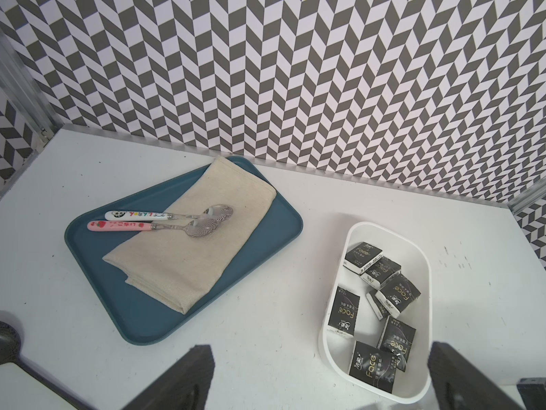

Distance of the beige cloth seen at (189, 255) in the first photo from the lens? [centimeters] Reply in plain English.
Close to 39 centimeters.
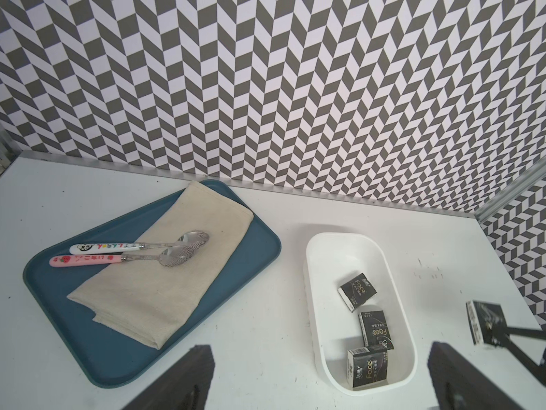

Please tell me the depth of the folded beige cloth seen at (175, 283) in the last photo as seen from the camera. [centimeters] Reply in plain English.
Maybe 39 centimeters.
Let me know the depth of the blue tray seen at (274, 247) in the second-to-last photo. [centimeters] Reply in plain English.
Roughly 43 centimeters.
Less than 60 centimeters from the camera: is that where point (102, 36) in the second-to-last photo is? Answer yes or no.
Yes
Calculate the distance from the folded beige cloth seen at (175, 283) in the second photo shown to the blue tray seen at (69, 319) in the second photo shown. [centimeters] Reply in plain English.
About 13 centimeters apart.
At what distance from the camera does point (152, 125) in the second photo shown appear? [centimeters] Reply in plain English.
Somewhere near 45 centimeters.
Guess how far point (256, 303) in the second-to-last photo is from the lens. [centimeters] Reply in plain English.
It's 37 centimeters away.
